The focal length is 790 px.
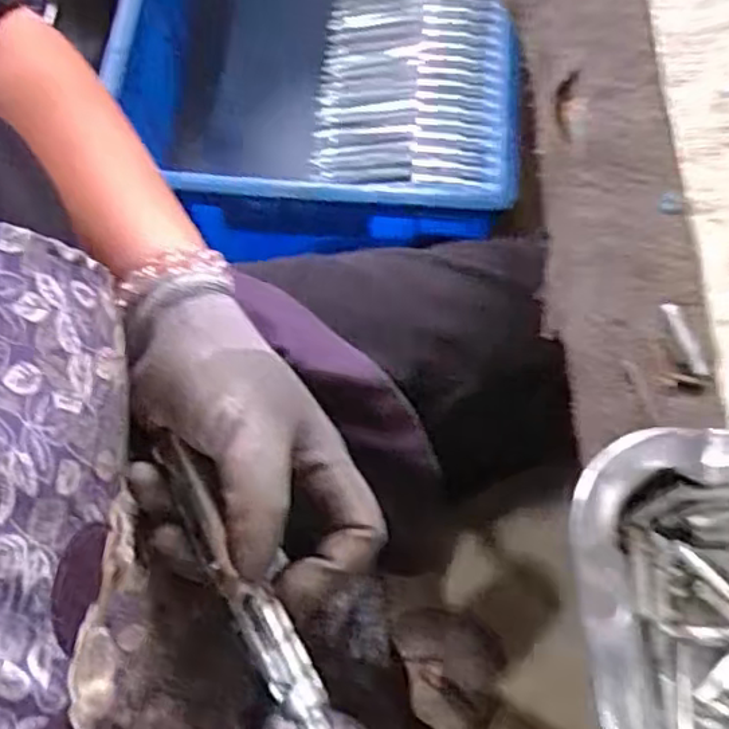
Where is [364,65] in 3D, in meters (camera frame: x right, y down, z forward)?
(0.000, -0.252, 0.664)

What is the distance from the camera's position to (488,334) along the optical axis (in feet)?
1.379

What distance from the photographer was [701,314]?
0.306 meters

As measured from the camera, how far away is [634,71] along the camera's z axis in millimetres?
347

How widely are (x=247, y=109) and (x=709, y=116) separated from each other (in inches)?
18.12

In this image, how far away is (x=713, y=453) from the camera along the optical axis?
268 millimetres

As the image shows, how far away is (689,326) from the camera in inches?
11.97

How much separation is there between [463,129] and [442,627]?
50.3 centimetres

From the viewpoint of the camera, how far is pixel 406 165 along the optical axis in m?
0.615

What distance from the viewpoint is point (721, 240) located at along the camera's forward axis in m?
0.319

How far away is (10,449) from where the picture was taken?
0.220 metres

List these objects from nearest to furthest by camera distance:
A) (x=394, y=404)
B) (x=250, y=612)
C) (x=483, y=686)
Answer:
1. (x=250, y=612)
2. (x=394, y=404)
3. (x=483, y=686)

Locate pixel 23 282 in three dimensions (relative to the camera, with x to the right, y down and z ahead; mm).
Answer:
(-105, -25, 238)

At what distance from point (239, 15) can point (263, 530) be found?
576mm

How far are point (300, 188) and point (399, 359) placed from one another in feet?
0.535

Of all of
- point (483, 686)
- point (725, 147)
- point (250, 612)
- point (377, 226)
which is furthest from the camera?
point (483, 686)

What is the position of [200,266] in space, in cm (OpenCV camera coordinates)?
(-7.2, -4.3, 34.3)

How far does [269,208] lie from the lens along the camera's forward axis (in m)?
0.541

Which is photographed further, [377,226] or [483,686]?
[483,686]

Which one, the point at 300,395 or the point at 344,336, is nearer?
the point at 300,395

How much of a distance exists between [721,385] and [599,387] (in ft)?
0.145

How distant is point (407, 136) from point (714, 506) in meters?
0.419

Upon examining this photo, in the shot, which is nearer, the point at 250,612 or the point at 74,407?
the point at 74,407
